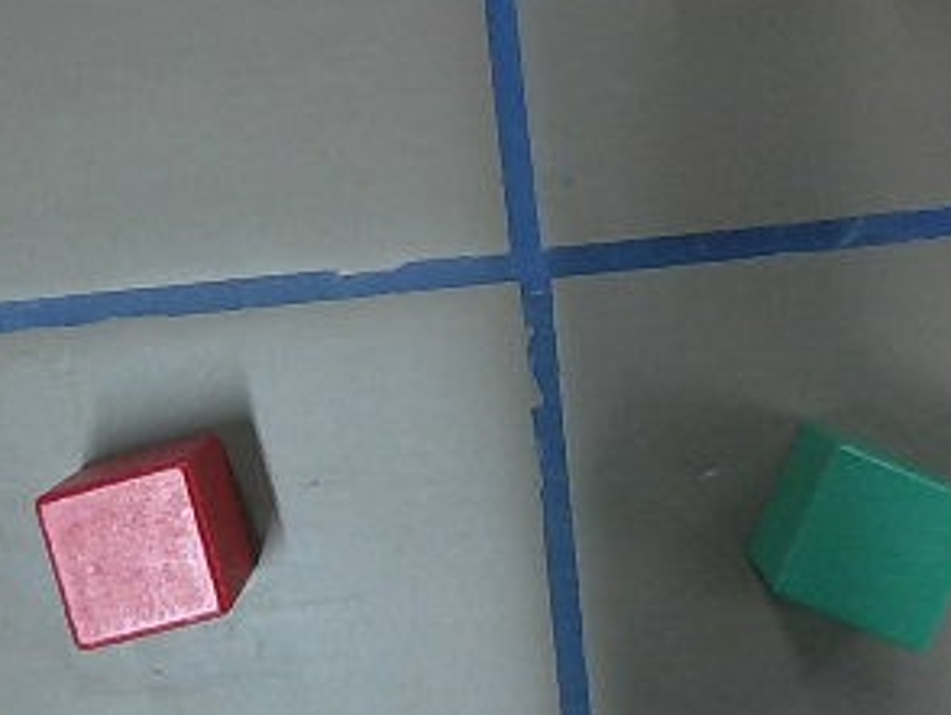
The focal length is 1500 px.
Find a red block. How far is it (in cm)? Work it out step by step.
Location: (150, 538)
Edges: (56, 569), (246, 515)
Span in the image = √((246 - 56)² + (569 - 515)²) = 198 px
Real span ≈ 6.4 cm
Depth = focal length × real span / span in the image = 1500 × 6.4 / 198 = 48.5 cm
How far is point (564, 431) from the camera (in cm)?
49.2
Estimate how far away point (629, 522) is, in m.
0.494
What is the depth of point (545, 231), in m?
0.486
